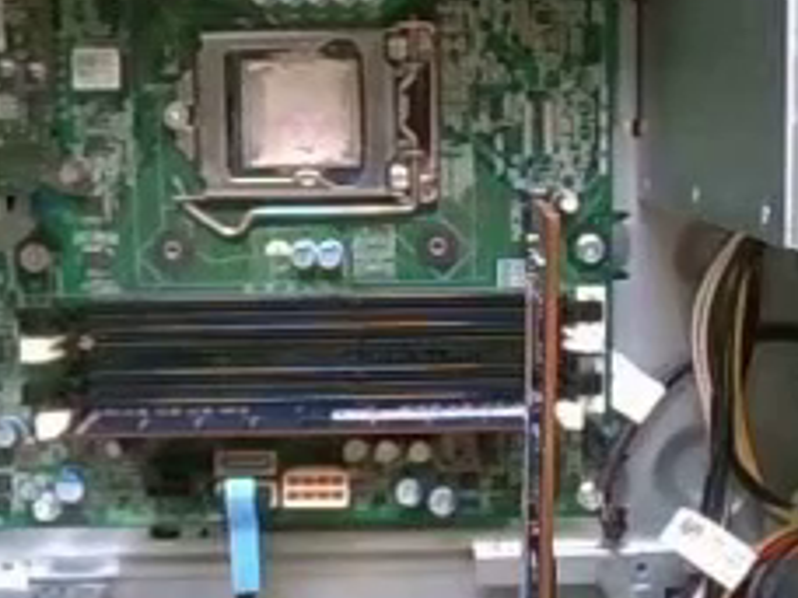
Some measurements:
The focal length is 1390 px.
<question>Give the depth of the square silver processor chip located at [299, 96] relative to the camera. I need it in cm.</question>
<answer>38.4 cm</answer>
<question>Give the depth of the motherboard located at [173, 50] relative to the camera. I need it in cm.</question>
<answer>38.7 cm</answer>
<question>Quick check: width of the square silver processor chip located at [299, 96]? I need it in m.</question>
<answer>0.034 m</answer>
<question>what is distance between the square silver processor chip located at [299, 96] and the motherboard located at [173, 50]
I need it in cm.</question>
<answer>3.8 cm</answer>
